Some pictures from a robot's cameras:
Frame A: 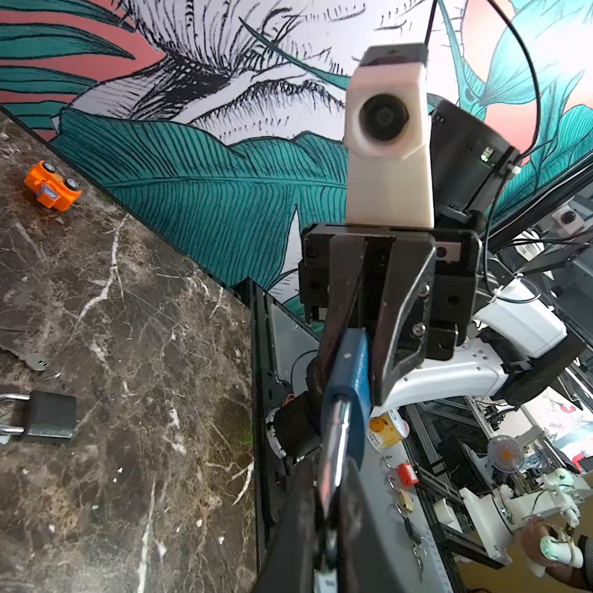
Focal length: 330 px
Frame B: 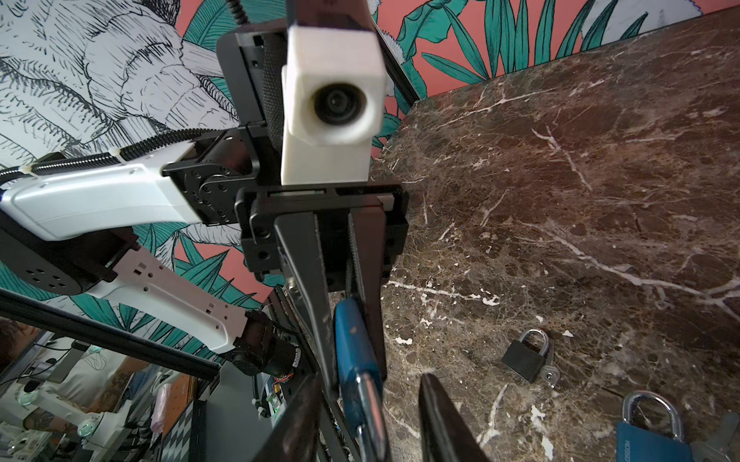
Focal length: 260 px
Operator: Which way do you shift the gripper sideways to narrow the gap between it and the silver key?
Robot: Right
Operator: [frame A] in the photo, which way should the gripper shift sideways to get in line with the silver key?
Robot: Left
